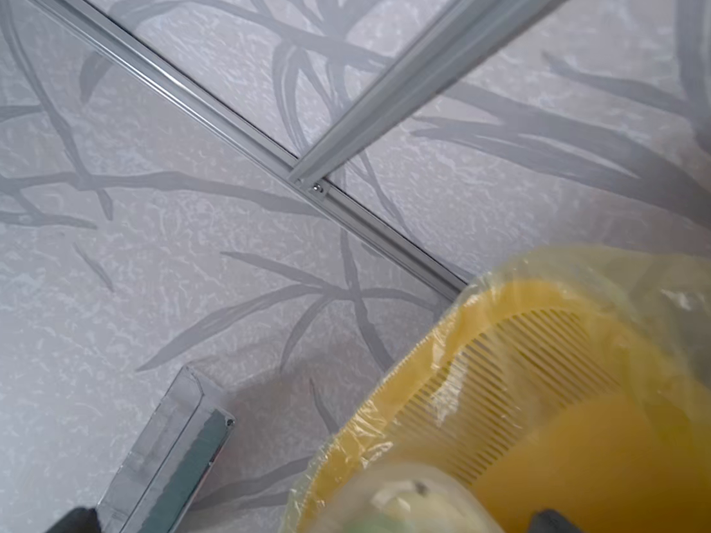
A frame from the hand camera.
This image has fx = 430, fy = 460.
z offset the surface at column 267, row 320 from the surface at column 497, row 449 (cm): 31
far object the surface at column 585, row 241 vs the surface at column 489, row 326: surface at column 585, row 241
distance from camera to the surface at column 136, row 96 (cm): 56
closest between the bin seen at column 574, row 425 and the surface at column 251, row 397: bin seen at column 574, row 425
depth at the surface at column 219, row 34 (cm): 45
